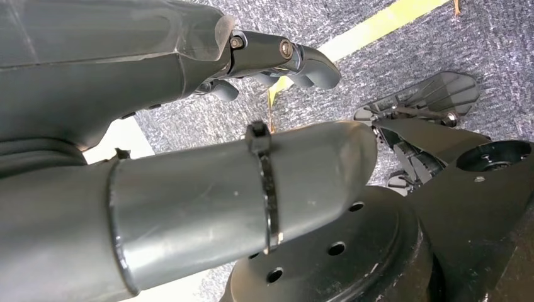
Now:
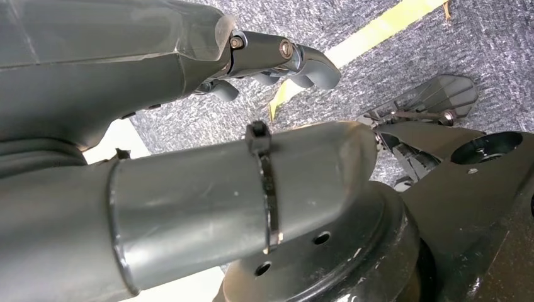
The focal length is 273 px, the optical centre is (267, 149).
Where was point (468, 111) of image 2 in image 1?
[468, 109]
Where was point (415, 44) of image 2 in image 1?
[421, 38]
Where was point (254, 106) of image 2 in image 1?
[252, 91]
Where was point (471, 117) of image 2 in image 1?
[470, 115]
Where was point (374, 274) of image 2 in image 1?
[392, 292]
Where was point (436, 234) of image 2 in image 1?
[444, 245]
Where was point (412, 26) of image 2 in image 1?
[420, 19]
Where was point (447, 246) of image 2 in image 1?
[456, 258]
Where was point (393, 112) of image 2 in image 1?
[393, 107]
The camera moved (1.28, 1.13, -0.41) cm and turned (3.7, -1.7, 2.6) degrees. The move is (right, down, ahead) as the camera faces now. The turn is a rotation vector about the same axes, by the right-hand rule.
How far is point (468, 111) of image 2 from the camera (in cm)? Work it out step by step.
In image 1: (468, 109)
Lens distortion: small
With the camera's turn undone = (468, 109) rotated by (-3.7, 1.7, -2.6) degrees = (477, 117)
Shift in x = 477 - 468 = 9 px, too small to triangulate
Estimated depth ≈ 46.9 cm
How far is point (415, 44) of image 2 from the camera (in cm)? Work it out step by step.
In image 1: (421, 38)
Lens distortion: small
With the camera's turn undone = (421, 38) rotated by (-3.7, 1.7, -2.6) degrees = (423, 49)
Shift in x = 423 - 415 = 8 px, too small to triangulate
Estimated depth ≈ 48.1 cm
